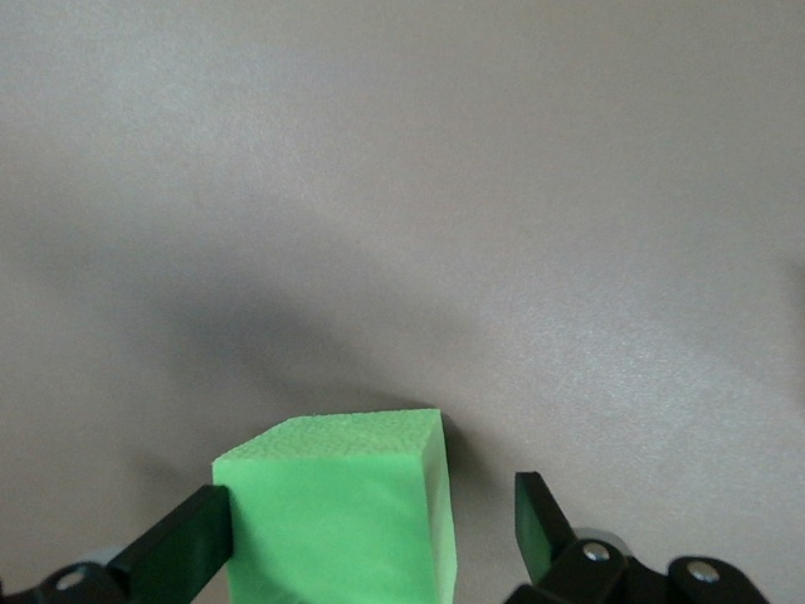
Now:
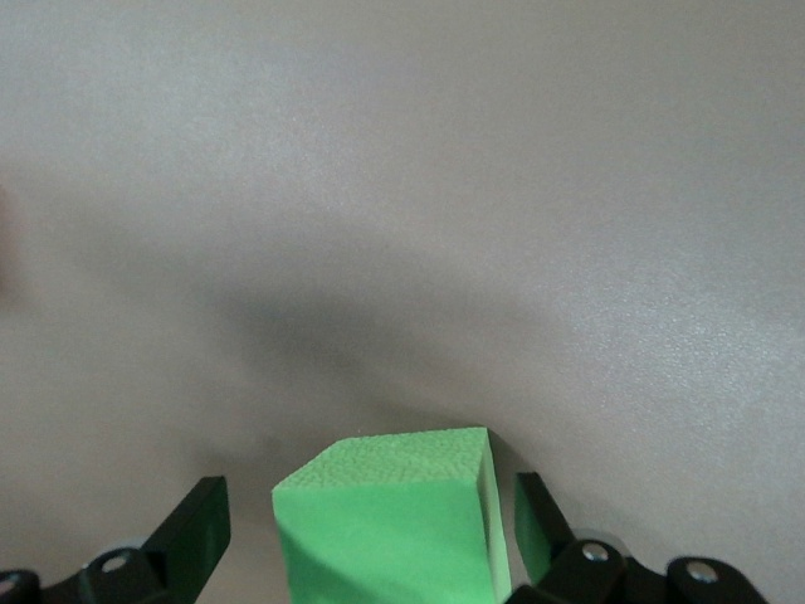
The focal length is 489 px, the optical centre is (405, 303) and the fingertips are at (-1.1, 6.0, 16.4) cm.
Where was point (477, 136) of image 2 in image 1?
[458, 146]
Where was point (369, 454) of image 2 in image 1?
[318, 431]
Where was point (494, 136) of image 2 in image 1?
[475, 148]
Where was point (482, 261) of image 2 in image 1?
[450, 267]
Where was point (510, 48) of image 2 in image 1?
[498, 66]
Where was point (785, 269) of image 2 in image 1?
[723, 307]
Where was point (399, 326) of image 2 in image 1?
[362, 322]
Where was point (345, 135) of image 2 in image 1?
[327, 126]
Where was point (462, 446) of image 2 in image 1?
[412, 424]
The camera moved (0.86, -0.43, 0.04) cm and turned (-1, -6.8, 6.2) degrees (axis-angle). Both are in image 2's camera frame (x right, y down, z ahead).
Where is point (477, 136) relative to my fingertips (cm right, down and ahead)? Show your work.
Match in image 1: (458, 146)
Lens distortion: small
With the camera's turn undone = (458, 146) rotated by (1, 6.8, -6.2) degrees = (500, 125)
Parallax in x = 500 - 477 = 23 px
Pixels from centre = 500 - 405 = 95 px
Depth = (focal length * move right - pixels from centre * move ahead) / parallax = (489 * 0.86 - 95 * 0.04) / 23 = (420.54 - 3.8) / 23 = 416.74 / 23 = 18.1 cm
Right of the camera = (x - centre x) * depth / focal length = (477 - 405) * 18.1 / 489 = 2.7 cm
Down from the camera = (y - centre y) * depth / focal length = (136 - 303) * 18.1 / 489 = -6.2 cm
From the fingertips = (right, down, depth) - fingertips = (2.7, -6.2, 18.1) - (-1.1, 6.0, 16.4) = (3.8, -12.2, 1.7) cm
Between the fingers? no
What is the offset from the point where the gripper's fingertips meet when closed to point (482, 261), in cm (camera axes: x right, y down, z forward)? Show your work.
Match in image 1: (450, 267)
Lens distortion: small
With the camera's turn undone = (450, 267) rotated by (1, 6.8, -6.2) degrees = (505, 250)
Parallax in x = 505 - 482 = 23 px
Pixels from centre = 505 - 405 = 100 px
Depth = (focal length * move right - pixels from centre * move ahead) / parallax = (489 * 0.86 - 100 * 0.04) / 23 = (420.54 - 4) / 23 = 416.54 / 23 = 18.1 cm
Right of the camera = (x - centre x) * depth / focal length = (482 - 405) * 18.1 / 489 = 2.9 cm
Down from the camera = (y - centre y) * depth / focal length = (261 - 303) * 18.1 / 489 = -1.6 cm
From the fingertips = (right, down, depth) - fingertips = (2.9, -1.6, 18.1) - (-1.1, 6.0, 16.4) = (4.0, -7.6, 1.7) cm
Between the fingers? no
